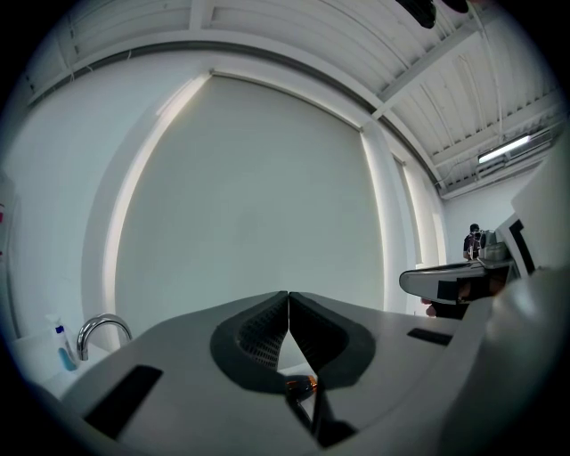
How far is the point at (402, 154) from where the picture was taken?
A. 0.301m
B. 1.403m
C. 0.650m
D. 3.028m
B
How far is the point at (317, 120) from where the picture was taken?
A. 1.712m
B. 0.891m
B
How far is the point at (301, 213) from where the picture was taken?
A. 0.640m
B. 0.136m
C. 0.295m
A
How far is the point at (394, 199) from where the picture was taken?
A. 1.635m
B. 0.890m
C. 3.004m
B
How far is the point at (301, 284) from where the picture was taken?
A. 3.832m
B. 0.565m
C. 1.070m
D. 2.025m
B
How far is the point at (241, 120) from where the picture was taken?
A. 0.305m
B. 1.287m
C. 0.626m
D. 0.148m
C
